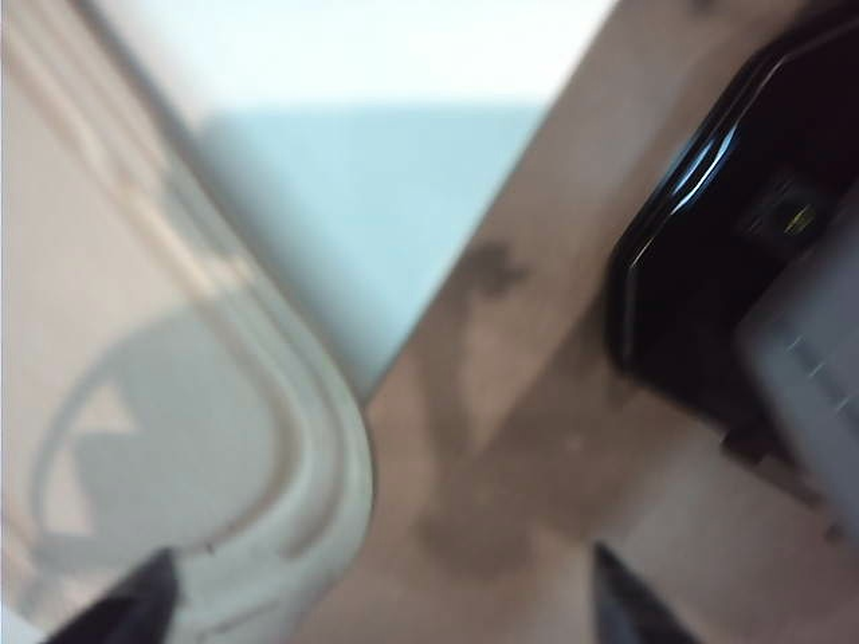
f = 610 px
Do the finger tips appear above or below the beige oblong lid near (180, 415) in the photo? In the photo, the finger tips are below the beige oblong lid near (180, 415).
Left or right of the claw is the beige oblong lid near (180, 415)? Left, judging by the image.
